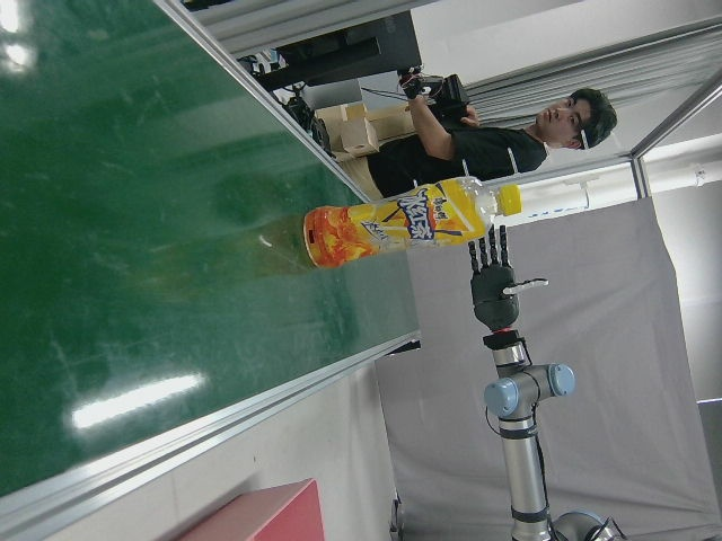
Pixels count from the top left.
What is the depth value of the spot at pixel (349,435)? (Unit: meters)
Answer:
1.250
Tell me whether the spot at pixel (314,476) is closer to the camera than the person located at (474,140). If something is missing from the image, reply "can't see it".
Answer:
Yes
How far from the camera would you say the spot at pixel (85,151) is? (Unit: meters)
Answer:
0.223
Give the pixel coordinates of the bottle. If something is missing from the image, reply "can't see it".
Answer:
(406,220)
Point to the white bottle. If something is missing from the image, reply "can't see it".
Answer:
can't see it
